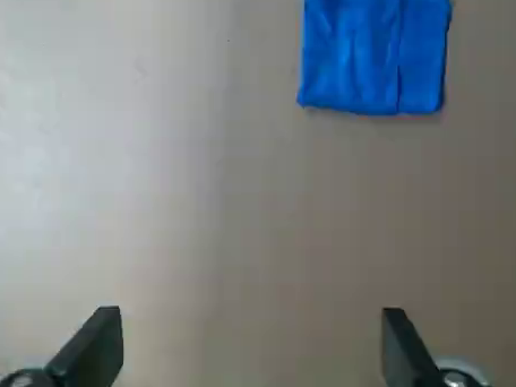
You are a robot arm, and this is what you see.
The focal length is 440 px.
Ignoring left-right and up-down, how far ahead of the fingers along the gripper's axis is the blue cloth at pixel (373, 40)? approximately 377 millimetres
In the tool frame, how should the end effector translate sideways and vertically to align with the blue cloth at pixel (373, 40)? 119 millimetres to the right / 150 millimetres up
